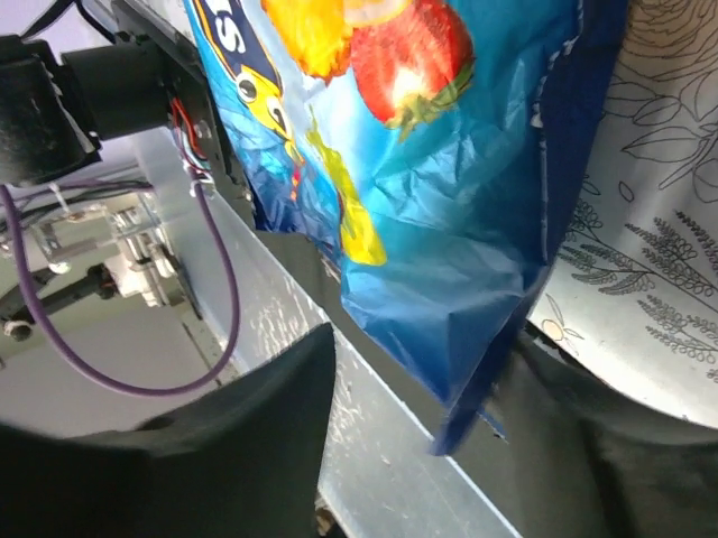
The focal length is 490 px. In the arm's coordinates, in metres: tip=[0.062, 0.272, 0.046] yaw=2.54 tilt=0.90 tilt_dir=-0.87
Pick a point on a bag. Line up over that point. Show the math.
Bag: at (375, 92)
Going straight down, the gripper lands at: (506, 280)
Offset right in the picture ≈ -0.010 m
Offset up in the picture ≈ 0.072 m
Picture right, in the arm's axes = (cos(yaw), sin(yaw)) = (cos(2.54), sin(2.54)) = (-0.824, 0.566)
Picture up, in the arm's axes = (-sin(yaw), cos(yaw)) = (-0.566, -0.824)
Move = offset right × picture right + offset up × picture up = -0.010 × (-0.824, 0.566) + 0.072 × (-0.566, -0.824) = (-0.033, -0.065) m
Goal = tip + move = (0.062, 0.272) + (-0.033, -0.065) = (0.029, 0.207) m
Length of the move = √((-0.033)² + (-0.065)²) = 0.073 m
Lined up before moving (within 0.02 m)? 0.073 ≥ 0.02, so no
